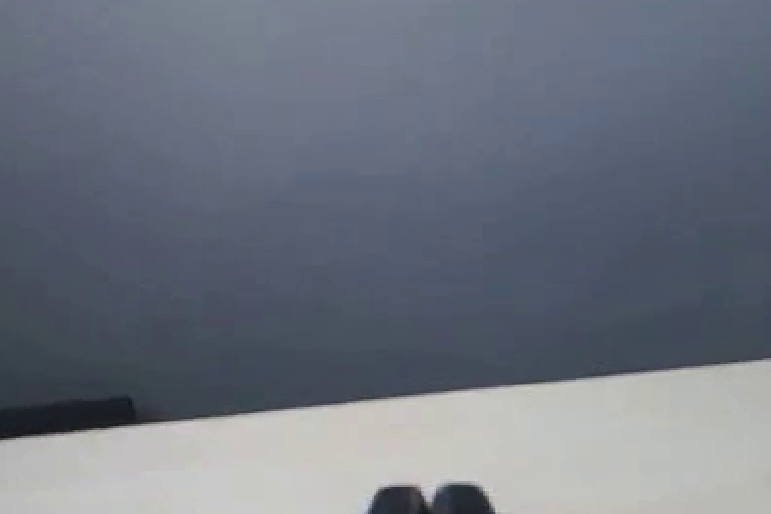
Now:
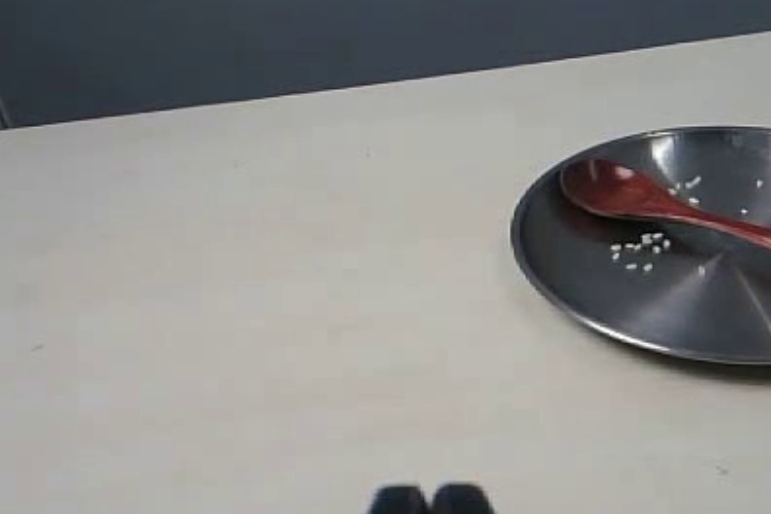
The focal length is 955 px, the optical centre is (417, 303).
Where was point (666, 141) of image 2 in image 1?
out of view
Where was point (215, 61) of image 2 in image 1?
[48, 328]
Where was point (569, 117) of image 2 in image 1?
[363, 474]
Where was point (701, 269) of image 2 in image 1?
out of view
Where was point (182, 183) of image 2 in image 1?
out of view
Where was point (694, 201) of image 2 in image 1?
out of view
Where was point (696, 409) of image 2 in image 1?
out of view
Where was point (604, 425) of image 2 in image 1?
out of view
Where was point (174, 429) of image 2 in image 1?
out of view
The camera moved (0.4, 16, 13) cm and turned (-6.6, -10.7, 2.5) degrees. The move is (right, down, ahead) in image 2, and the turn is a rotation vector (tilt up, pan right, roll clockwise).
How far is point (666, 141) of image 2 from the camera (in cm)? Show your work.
Match in image 1: out of view, so can't triangulate
Estimated depth ≈ 52.7 cm
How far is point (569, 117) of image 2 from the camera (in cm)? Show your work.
Match in image 1: (363, 474)
Lens distortion: small
With the camera's turn undone = (363, 474) rotated by (6.6, 10.7, -2.5) degrees = (547, 361)
Shift in y = 361 − 117 = 244 px
Pixels from centre = 361 − 303 = 58 px
Depth = (focal length × move down − pixels from centre × move ahead) / shift = (955 × 16 − 58 × 13) / 244 = (15280 − 754) / 244 = 14526 / 244 = 59.5 cm
